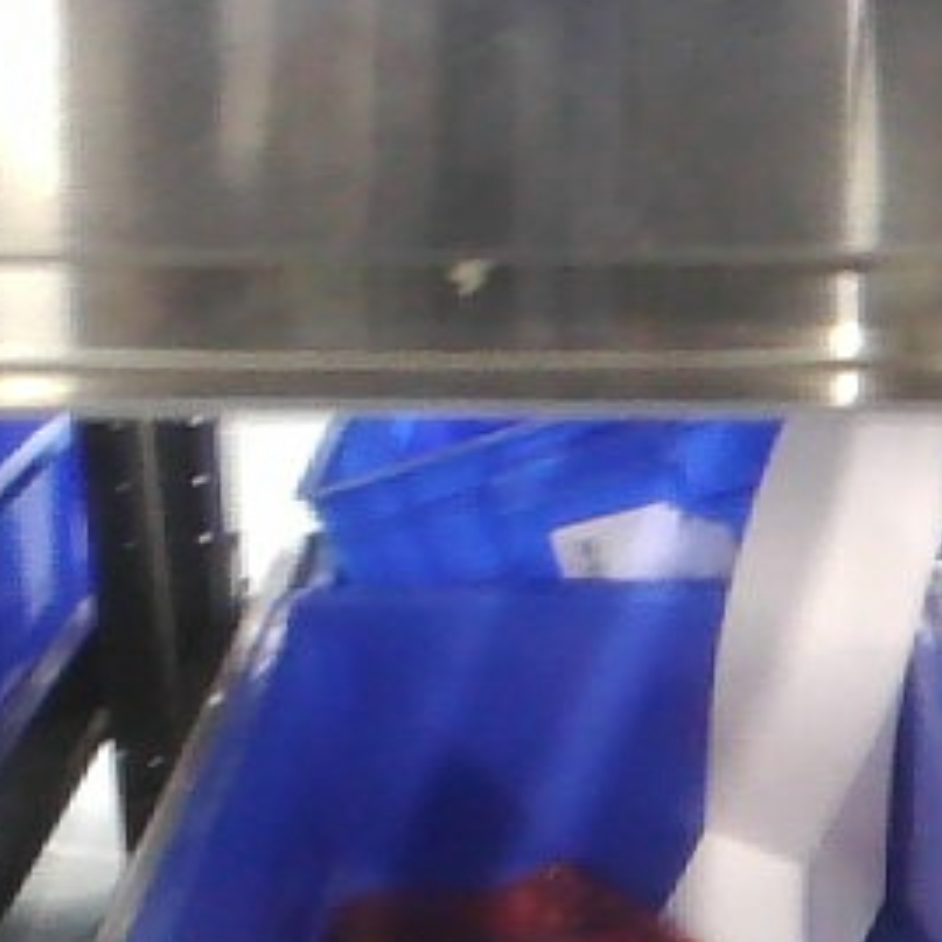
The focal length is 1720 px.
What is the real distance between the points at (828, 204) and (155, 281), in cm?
14.2
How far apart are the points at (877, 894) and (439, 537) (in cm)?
30.7
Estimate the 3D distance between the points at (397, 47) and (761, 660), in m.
0.654
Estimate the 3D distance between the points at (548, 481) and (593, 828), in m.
0.201
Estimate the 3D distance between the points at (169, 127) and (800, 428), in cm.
65.1
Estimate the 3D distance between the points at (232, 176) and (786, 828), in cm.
69.8
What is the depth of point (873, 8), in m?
0.316
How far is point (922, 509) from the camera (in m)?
0.886
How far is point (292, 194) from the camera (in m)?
0.329
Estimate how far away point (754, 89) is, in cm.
32.1
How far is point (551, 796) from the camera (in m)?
0.968
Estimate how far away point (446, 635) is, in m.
0.949
